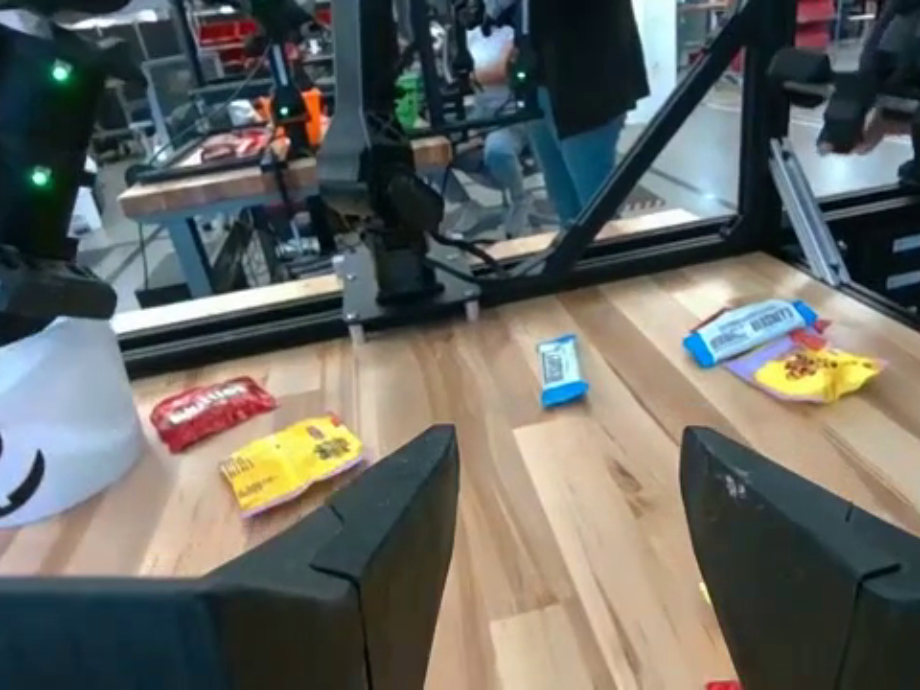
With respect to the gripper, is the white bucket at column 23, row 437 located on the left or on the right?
Left

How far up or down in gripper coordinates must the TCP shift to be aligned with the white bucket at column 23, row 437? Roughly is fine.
Down 5 inches

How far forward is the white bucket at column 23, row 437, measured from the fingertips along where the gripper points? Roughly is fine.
9 inches

